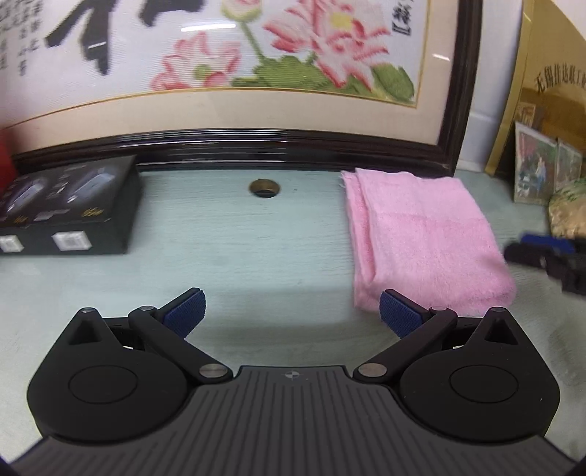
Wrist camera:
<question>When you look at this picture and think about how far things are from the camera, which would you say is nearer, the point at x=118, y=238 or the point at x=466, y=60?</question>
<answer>the point at x=118, y=238</answer>
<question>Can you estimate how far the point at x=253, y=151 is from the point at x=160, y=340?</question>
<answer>approx. 26 centimeters</answer>
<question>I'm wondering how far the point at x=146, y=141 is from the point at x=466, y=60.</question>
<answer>approx. 42 centimeters</answer>
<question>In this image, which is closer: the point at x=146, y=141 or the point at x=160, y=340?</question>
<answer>the point at x=160, y=340</answer>
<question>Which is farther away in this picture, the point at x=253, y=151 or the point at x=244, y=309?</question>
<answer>the point at x=253, y=151</answer>
